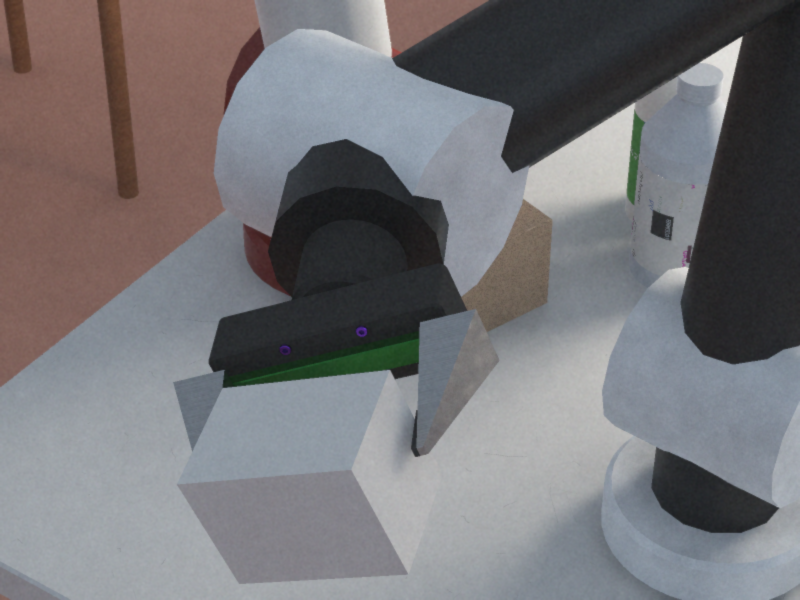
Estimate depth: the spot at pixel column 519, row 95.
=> 84.8 cm
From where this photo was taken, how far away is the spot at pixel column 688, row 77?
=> 123.2 cm
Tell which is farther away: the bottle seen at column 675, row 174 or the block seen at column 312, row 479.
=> the bottle
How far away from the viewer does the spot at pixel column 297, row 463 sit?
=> 67.8 cm
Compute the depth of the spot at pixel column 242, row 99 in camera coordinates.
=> 85.5 cm
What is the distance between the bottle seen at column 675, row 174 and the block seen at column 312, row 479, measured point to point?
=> 63.0 cm
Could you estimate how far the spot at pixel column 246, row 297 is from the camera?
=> 130.5 cm
